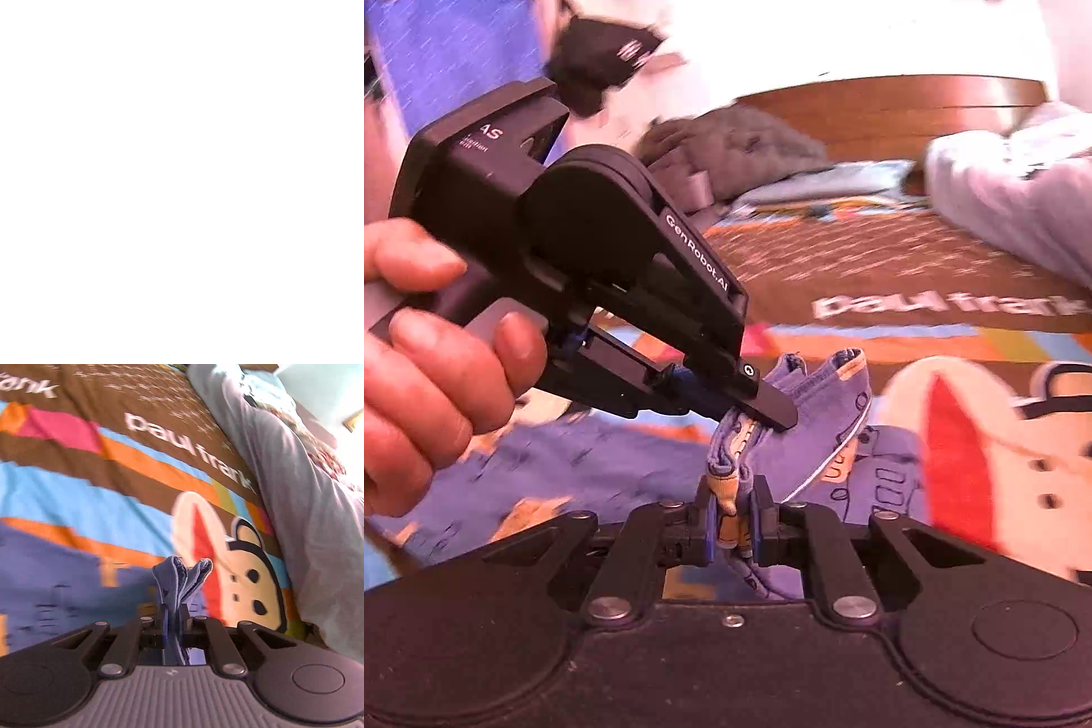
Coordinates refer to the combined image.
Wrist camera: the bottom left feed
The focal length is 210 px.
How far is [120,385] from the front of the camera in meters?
0.43

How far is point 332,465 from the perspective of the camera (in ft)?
1.78

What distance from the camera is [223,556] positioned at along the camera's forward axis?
37.1 centimetres

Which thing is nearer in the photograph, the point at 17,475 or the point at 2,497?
the point at 2,497

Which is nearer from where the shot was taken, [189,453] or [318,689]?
[318,689]

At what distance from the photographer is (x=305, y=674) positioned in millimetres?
49

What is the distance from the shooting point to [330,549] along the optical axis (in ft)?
1.21

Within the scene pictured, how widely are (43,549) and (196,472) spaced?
35.0 centimetres

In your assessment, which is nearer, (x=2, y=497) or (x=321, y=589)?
(x=2, y=497)

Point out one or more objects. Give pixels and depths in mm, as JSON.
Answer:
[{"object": "grey blanket", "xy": [325, 521], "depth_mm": 392}, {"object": "bedspread", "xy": [115, 457], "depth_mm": 306}, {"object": "pants", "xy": [31, 576], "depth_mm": 154}]

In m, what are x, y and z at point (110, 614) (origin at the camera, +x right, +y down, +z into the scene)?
(-0.072, 0.070, 0.196)

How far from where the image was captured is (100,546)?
0.757 feet

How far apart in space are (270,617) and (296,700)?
1.307 ft

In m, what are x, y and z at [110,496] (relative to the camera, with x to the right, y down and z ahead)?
(-0.098, -0.069, 0.271)

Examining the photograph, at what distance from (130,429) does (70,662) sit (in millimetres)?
421

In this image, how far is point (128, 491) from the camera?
0.29 m

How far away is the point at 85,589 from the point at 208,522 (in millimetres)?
261

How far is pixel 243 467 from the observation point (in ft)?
2.04
